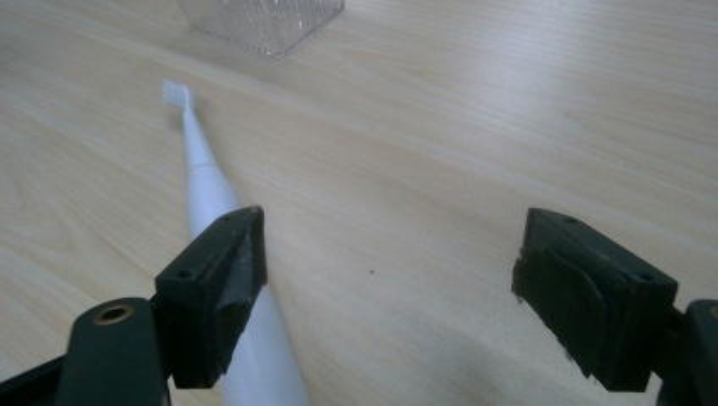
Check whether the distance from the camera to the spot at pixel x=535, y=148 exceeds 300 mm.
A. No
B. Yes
A
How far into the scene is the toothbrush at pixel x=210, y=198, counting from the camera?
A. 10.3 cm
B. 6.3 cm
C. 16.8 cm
C
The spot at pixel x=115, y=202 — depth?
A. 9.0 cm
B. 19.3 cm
B
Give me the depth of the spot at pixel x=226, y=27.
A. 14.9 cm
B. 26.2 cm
B
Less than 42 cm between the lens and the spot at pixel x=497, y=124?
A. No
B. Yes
B
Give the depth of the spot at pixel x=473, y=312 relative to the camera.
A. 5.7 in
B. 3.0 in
A
